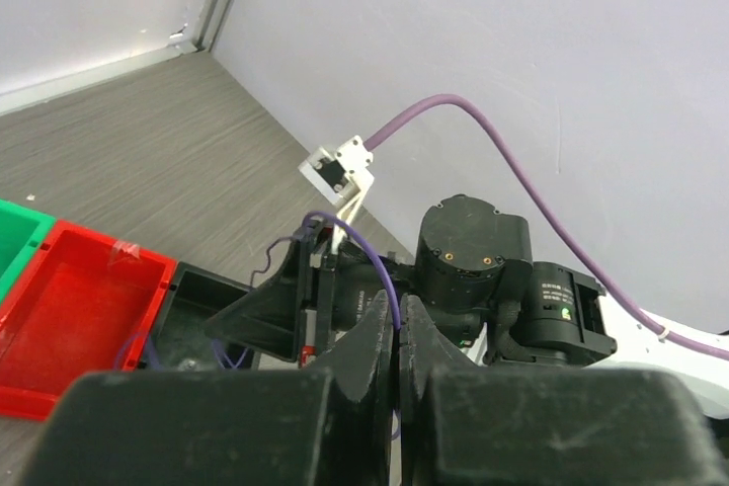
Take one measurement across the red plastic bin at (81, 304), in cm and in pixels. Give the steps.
Physical size ≈ 18.2 cm
Opposite edges: (29, 417), (103, 235)
Apparent size = sqrt((103 - 29)^2 + (417 - 235)^2) = 196 px
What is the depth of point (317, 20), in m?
0.698
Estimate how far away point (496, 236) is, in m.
0.259
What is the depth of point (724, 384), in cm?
34.8
